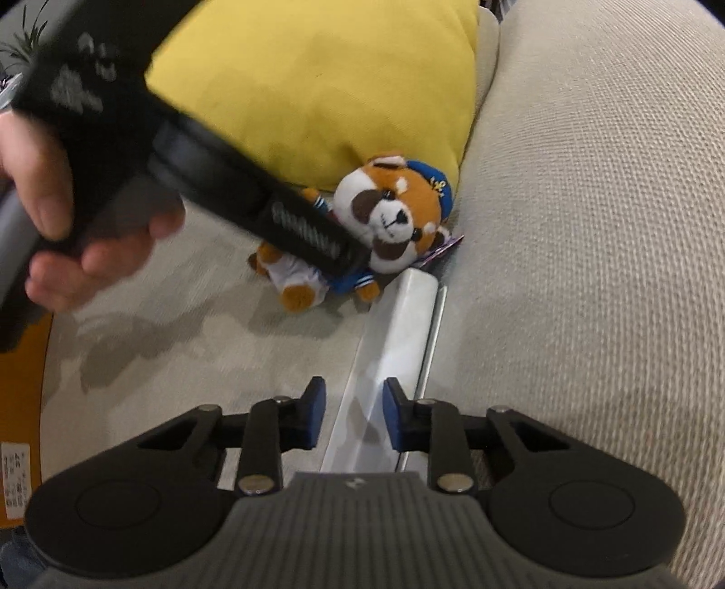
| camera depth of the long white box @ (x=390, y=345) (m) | 0.176 |
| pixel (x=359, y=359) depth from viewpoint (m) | 0.209 |
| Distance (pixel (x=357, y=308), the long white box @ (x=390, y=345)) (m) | 0.061 |
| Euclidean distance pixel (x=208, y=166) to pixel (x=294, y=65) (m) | 0.168 |
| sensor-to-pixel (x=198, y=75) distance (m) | 0.186 |
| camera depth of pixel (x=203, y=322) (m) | 0.222 |
